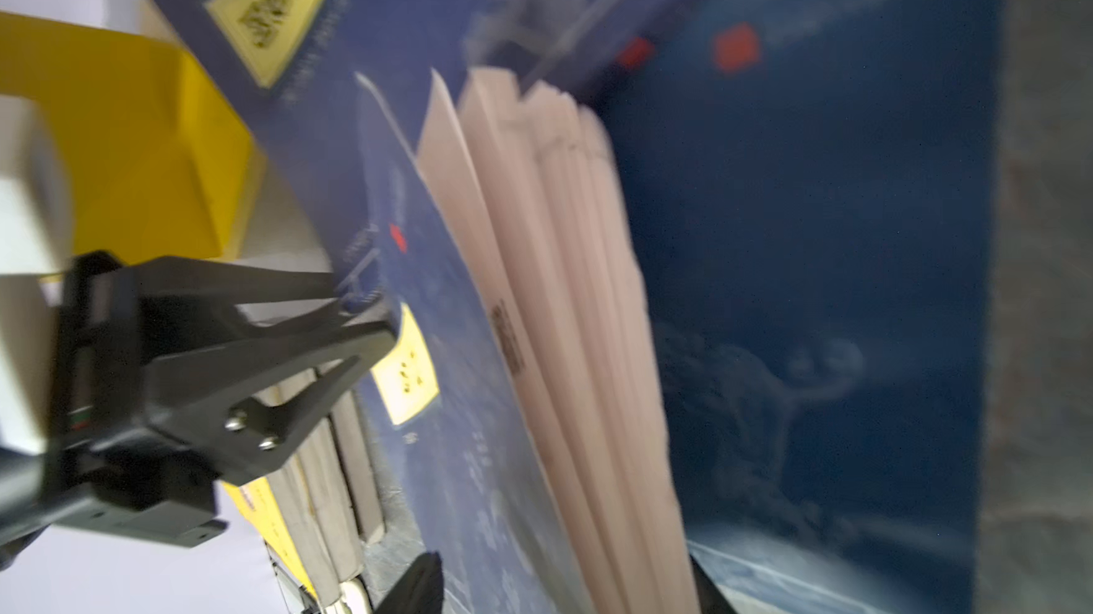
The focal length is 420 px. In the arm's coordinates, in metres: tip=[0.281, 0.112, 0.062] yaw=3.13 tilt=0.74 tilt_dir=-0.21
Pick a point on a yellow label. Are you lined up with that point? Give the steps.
Yellow label: at (263, 13)
Where the gripper would land if it went straight down: (644, 478)
Error right in the image ≈ -0.137 m
Error up in the image ≈ 0.130 m
Image right, in the arm's axes = (cos(yaw), sin(yaw)) = (cos(3.13), sin(3.13)) = (-1.000, 0.012)
Image up, in the arm's axes = (-sin(yaw), cos(yaw)) = (-0.012, -1.000)
Move = error right × image right + error up × image up = -0.137 × (-1.000, 0.012) + 0.130 × (-0.012, -1.000) = (0.135, -0.132) m
Goal = tip + move = (0.281, 0.112) + (0.135, -0.132) = (0.416, -0.020) m
Distance to move = √(0.135² + (-0.132)²) = 0.189 m
Lined up (within 0.02 m)? 0.189 ≥ 0.02, so no
